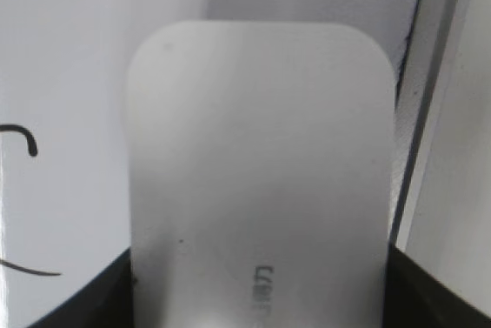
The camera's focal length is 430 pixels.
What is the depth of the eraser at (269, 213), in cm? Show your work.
Physical size ≈ 6.2 cm
Edges: (131, 213), (388, 213)
Apparent size = 388 − 131 = 257 px
Depth = focal length × physical size ÷ apparent size = 430 × 6.2 ÷ 257 = 10.4 cm
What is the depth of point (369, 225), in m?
0.103
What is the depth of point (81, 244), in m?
0.192
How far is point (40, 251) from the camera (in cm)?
19.3
